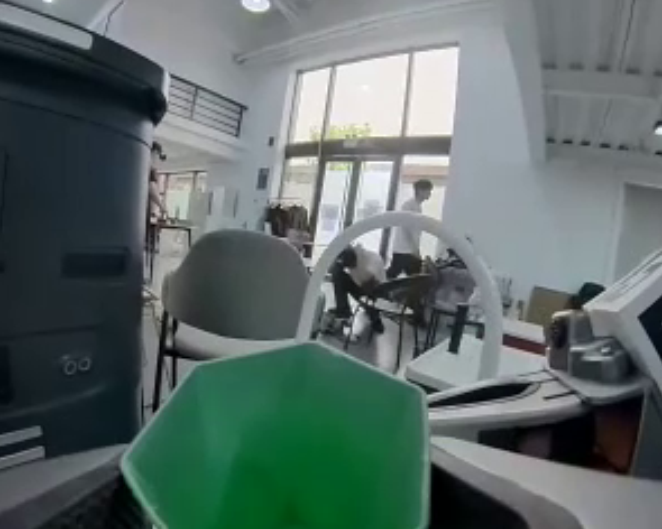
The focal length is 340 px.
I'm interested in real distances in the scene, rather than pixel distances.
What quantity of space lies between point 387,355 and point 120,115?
2.830m

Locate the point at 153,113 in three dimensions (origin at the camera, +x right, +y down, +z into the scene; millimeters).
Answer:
(-296, -266, 506)

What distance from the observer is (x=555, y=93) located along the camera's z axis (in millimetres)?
2639

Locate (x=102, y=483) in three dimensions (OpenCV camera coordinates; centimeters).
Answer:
(-5.5, 5.5, 6.2)

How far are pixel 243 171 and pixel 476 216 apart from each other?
14.808 feet

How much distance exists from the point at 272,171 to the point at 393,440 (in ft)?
21.685

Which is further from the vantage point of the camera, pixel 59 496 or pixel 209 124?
pixel 209 124

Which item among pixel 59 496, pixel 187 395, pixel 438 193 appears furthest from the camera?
pixel 438 193

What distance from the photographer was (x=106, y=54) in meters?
0.342

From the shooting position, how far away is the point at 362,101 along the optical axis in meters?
5.619

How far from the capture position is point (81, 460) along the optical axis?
0.068 meters

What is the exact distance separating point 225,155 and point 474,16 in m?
5.032

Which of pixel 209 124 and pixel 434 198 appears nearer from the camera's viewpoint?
pixel 434 198

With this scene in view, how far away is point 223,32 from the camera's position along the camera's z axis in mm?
5768

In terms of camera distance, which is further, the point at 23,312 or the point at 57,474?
the point at 23,312

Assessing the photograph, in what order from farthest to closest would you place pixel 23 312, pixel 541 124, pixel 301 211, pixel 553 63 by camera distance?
pixel 301 211 > pixel 541 124 > pixel 553 63 > pixel 23 312

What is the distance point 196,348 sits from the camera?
94.7 cm

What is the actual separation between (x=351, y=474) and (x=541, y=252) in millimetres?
4928

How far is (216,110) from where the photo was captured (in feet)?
20.084

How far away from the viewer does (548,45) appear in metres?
2.279

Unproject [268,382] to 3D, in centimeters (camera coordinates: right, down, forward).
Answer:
(-2.0, 4.0, 10.8)

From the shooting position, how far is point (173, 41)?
4995mm

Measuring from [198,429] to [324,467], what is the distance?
0.159 ft
